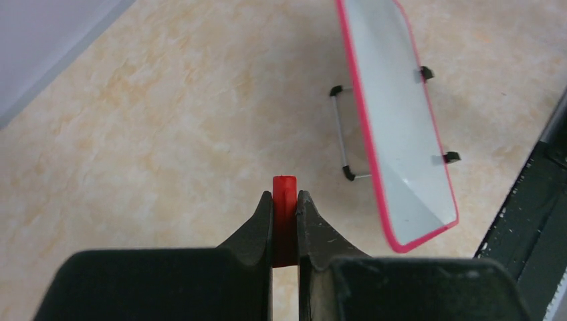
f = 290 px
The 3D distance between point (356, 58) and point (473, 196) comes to 35 cm.
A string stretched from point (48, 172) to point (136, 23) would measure 28 cm.
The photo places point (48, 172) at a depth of 44 cm.
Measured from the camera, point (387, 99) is 28 cm away.
